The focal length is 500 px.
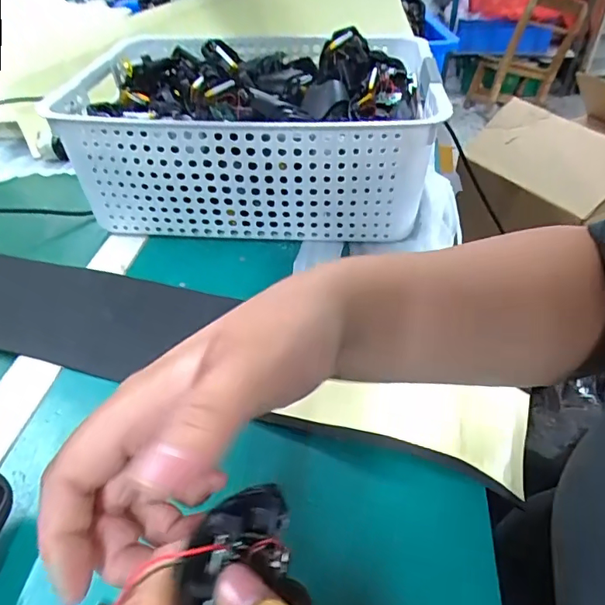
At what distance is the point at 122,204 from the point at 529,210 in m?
1.163

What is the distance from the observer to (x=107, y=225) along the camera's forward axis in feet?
1.640

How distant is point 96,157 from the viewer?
44.1 cm

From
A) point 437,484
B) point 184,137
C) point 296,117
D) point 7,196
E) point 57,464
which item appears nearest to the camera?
point 57,464

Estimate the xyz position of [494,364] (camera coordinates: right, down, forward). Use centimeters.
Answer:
(10.9, 3.5, 28.7)

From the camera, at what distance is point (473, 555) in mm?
281

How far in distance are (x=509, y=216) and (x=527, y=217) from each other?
56mm

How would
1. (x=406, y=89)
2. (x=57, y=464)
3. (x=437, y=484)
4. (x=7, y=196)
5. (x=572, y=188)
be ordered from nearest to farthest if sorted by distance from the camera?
(x=57, y=464)
(x=437, y=484)
(x=406, y=89)
(x=7, y=196)
(x=572, y=188)

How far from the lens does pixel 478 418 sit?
0.339 metres

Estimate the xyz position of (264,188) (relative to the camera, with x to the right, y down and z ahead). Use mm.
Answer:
(-34, -100, 443)

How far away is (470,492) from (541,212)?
3.972 ft

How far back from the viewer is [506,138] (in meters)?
1.457

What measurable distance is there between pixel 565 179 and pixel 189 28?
46.26 inches

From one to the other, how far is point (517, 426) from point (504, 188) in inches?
45.47

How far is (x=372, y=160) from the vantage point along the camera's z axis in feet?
1.372

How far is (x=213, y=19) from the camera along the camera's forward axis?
25.13 inches

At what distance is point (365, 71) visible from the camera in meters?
0.554

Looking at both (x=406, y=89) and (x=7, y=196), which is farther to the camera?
(x=7, y=196)

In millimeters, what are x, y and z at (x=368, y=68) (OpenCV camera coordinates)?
(72, -256, 552)

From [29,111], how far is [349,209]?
462 mm

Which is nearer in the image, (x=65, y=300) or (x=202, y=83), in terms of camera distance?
(x=65, y=300)

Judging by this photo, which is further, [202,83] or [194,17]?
[194,17]

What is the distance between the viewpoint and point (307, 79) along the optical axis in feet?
1.838
